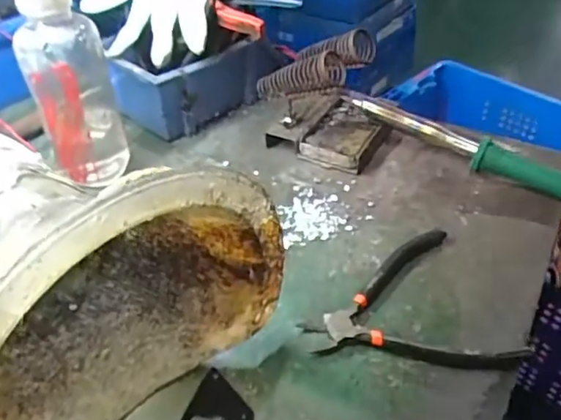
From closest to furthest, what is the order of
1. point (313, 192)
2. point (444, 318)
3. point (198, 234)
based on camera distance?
1. point (198, 234)
2. point (444, 318)
3. point (313, 192)

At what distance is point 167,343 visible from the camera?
390 mm

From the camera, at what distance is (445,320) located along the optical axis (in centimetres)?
41.5

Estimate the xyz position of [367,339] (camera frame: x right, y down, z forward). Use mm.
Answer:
(60, 89, 395)

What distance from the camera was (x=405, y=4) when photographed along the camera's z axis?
174.2cm

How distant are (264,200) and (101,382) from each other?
16.8 cm

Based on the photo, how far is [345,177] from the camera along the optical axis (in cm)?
54.4

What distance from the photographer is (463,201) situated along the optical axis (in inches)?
20.26

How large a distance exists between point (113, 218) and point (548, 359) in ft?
2.297

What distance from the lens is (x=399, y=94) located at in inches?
40.27

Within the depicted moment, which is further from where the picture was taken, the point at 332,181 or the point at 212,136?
the point at 212,136

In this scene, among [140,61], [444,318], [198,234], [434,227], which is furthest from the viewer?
[140,61]

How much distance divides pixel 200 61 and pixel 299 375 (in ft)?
1.073

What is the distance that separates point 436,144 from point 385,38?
128.7 centimetres

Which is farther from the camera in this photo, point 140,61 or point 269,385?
point 140,61

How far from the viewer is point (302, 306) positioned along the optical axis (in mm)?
428

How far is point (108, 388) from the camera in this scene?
1.222ft

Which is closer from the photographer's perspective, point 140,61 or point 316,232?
point 316,232

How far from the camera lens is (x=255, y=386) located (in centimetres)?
37.7

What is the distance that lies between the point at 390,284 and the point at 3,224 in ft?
0.897

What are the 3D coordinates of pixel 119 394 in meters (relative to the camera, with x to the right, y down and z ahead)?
(-0.105, 0.120, 0.373)

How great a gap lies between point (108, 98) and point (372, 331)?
343mm

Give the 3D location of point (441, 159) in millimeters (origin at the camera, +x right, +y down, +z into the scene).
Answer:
(154, -49, 548)
